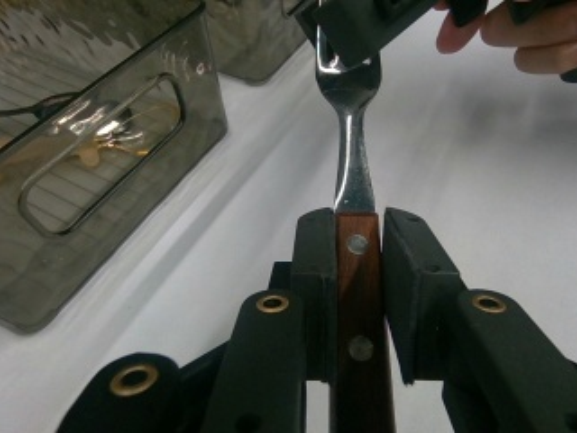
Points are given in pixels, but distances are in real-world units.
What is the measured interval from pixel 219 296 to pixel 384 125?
0.145 metres

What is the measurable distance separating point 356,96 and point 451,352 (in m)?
0.091

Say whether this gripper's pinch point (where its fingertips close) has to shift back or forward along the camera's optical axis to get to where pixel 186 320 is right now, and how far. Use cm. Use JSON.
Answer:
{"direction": "forward", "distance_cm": 6.4}

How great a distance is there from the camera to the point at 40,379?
0.166 metres

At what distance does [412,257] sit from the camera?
74 millimetres

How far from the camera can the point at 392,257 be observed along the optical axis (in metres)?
0.083

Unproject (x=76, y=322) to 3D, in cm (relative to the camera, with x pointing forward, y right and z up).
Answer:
(17.9, -9.2, -4.6)

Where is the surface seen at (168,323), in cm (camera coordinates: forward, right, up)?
(17.6, -5.2, -4.7)

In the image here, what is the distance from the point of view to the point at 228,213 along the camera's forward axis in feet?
0.684

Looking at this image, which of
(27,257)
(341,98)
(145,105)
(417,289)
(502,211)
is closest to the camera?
(417,289)

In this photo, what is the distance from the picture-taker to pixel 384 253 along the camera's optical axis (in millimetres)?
90

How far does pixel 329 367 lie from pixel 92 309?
143 millimetres

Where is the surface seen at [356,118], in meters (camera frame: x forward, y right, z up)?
(0.121, 0.021, 0.031)

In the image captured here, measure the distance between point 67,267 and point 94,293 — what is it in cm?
1.8

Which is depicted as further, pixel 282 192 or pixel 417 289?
pixel 282 192

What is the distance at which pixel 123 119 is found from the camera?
234mm

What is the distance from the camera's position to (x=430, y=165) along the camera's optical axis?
22.1 cm

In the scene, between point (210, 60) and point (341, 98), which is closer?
point (341, 98)

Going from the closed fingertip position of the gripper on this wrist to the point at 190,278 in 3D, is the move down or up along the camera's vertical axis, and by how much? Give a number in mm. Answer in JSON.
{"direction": "down", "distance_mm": 22}

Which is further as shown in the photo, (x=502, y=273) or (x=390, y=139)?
(x=390, y=139)

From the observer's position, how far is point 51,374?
16.7 cm

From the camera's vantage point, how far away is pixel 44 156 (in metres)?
0.144

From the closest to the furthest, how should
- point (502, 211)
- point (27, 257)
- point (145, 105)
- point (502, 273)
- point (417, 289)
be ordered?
point (417, 289) < point (27, 257) < point (502, 273) < point (502, 211) < point (145, 105)

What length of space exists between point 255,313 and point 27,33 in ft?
1.029

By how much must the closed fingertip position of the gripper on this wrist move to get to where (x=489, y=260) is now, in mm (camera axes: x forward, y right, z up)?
(72, 79, -14)

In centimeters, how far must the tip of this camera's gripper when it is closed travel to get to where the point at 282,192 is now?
10.7

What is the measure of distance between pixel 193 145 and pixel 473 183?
0.513ft
